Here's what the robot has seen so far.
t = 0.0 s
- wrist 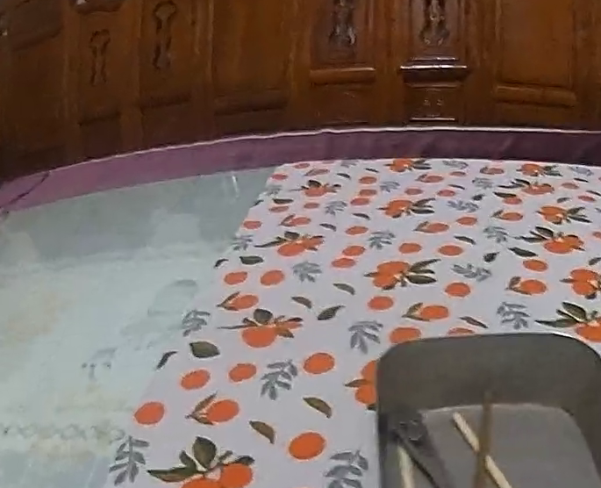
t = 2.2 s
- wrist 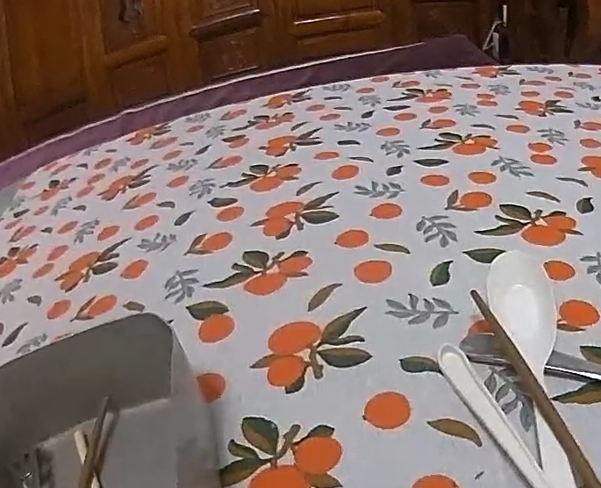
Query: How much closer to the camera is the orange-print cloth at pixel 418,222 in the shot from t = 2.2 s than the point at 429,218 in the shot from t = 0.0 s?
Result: 0.193 m
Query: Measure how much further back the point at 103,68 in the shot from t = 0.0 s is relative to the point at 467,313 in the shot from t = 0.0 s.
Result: 1.072 m
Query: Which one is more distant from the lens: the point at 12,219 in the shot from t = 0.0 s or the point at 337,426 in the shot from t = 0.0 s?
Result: the point at 12,219 in the shot from t = 0.0 s
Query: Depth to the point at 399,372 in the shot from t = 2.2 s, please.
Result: 0.243 m
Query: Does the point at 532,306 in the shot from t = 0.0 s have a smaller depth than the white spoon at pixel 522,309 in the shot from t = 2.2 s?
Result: nope
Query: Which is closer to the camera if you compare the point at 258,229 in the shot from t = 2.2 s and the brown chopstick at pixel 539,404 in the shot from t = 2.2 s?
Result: the brown chopstick at pixel 539,404 in the shot from t = 2.2 s
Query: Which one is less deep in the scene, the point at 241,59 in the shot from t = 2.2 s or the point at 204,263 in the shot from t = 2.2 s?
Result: the point at 204,263 in the shot from t = 2.2 s
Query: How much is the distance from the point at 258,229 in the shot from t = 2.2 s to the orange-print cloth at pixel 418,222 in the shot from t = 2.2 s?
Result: 0.110 m
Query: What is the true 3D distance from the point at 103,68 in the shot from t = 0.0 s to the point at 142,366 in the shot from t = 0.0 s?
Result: 1.314 m
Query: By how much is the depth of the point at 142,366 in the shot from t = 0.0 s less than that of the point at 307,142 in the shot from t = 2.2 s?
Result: 0.097 m
